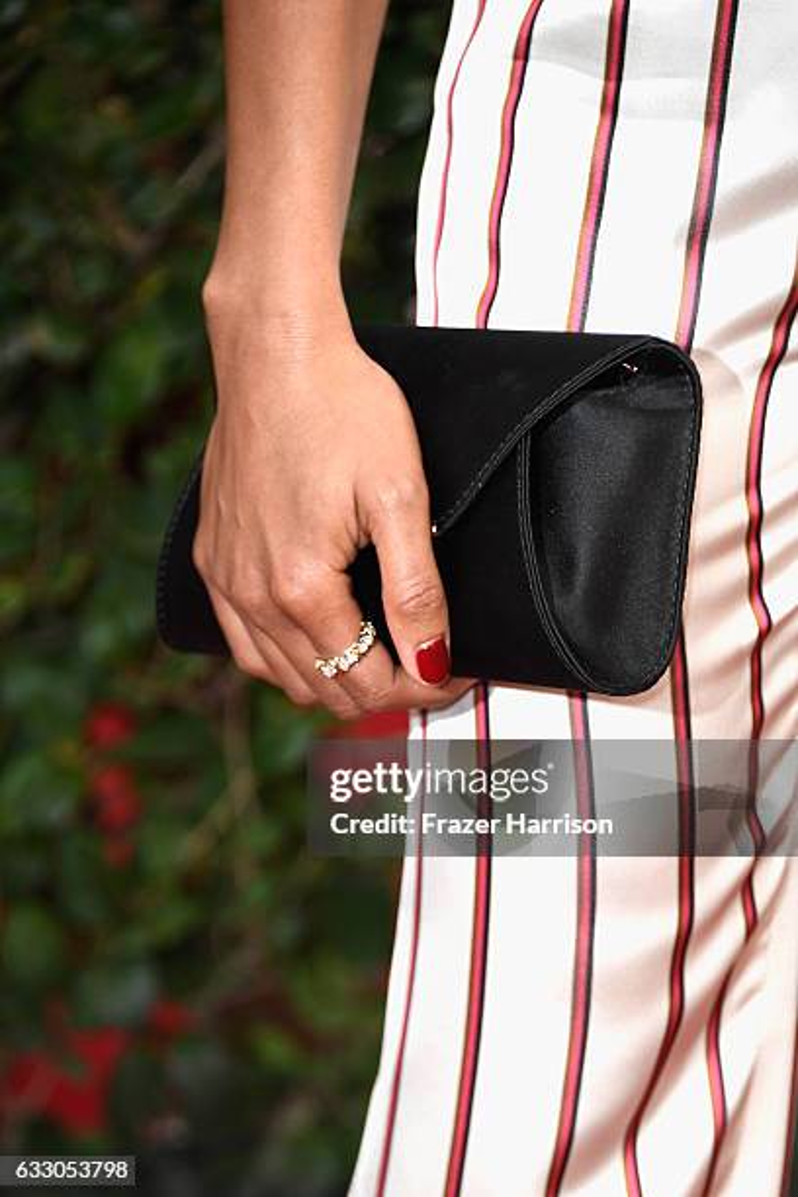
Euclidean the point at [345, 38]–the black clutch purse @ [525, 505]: 8.3 inches
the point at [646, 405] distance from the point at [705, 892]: 7.8 inches
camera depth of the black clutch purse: 34.9 inches
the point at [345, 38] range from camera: 36.4 inches
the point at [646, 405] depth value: 35.0 inches
